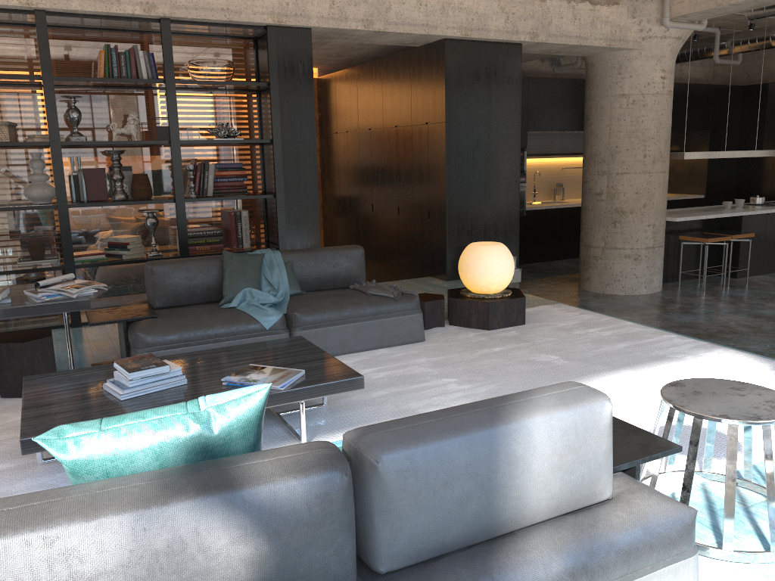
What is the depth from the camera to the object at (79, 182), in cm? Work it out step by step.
Opposite edges: (75, 157), (79, 201)
Actual size parallel to the image plane ≈ 39.9 cm
Size in the image = √((79 - 75)² + (201 - 157)²) = 44 px
Focal length ≈ 670 px
Depth = focal length × actual size / size in the image = 670 × 39.9 / 44 = 607.6 cm
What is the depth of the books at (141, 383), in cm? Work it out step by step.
Opposite edges: (102, 386), (180, 366)
Actual size parallel to the image plane ≈ 38.7 cm
Size in the image = √((180 - 102)² + (386 - 366)²) = 81 px
Depth = focal length × actual size / size in the image = 670 × 38.7 / 81 = 320.1 cm
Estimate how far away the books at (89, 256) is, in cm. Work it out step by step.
Opposite edges: (74, 258), (105, 254)
Actual size parallel to the image plane ≈ 27.8 cm
Size in the image = √((105 - 74)² + (258 - 254)²) = 31 px
Depth = focal length × actual size / size in the image = 670 × 27.8 / 31 = 600.8 cm
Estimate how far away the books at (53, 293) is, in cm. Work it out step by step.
Opposite edges: (24, 292), (97, 291)
Actual size parallel to the image plane ≈ 45.6 cm
Size in the image = √((97 - 24)² + (292 - 291)²) = 73 px
Depth = focal length × actual size / size in the image = 670 × 45.6 / 73 = 418.5 cm
